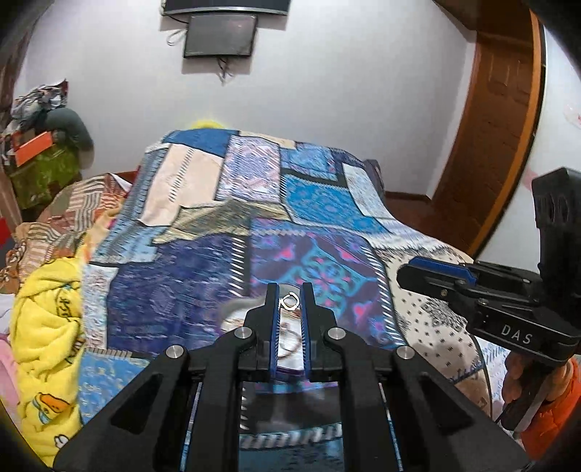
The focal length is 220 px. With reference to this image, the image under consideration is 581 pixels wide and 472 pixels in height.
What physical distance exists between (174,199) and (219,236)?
238 millimetres

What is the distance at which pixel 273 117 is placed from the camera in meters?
1.29

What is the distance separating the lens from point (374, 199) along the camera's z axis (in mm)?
704

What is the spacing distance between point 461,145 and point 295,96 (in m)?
1.57

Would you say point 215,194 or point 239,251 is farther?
point 215,194

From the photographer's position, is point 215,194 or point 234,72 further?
point 234,72

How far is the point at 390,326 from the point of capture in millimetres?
263

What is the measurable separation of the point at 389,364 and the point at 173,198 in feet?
1.71

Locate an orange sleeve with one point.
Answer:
[552,421]

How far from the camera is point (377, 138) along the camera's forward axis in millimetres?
1544

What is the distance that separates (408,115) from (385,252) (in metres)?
1.67

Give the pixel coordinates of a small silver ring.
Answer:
[289, 302]

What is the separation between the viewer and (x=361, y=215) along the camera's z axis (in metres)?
0.59

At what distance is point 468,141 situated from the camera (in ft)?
4.63

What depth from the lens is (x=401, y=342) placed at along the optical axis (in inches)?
9.46

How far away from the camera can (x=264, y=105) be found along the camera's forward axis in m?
1.23

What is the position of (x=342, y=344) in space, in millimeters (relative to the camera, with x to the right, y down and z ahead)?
(18, 40, 72)

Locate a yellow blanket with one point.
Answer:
(43, 326)

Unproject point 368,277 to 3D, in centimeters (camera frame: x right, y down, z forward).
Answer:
(10.8, 6.2, 30.0)

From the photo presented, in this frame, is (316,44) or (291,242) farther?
(316,44)
